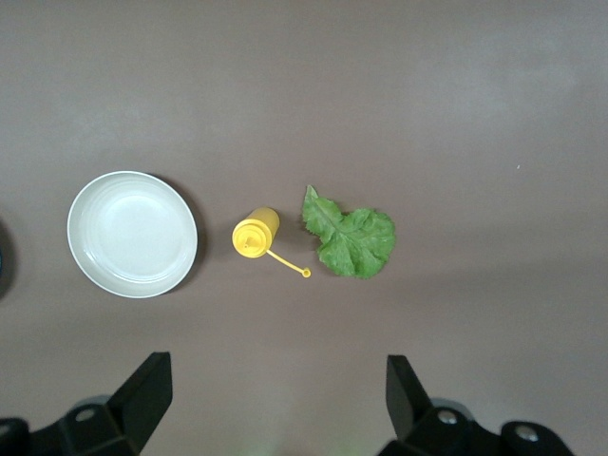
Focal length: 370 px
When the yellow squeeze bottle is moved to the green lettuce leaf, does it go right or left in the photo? right
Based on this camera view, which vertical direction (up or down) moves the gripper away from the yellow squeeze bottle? down
